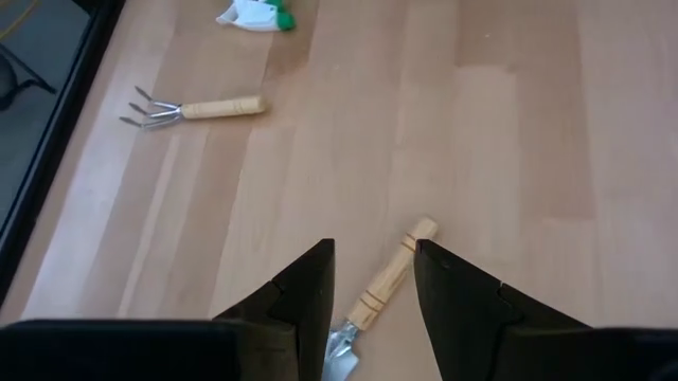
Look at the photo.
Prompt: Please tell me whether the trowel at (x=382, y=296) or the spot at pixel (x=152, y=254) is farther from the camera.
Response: the spot at pixel (x=152, y=254)

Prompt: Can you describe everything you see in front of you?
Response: Two black gripper fingers reach in from the bottom, with a small trowel with a wooden handle between them. Further away on the left lies a three-pronged hand rake, also with a wooden handle. A white and green item is partly visible at the top edge, and a dark edge runs down the left side.

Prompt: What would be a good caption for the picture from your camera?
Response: A robot gripper positioned over a small wooden-handled trowel, with a hand rake lying nearby.

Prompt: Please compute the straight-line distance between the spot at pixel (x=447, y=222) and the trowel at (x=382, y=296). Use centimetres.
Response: 7.4 cm

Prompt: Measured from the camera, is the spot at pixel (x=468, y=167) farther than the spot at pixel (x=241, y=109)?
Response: no

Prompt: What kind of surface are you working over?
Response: I'm working over a light brown, wood-look surface with a plank pattern.

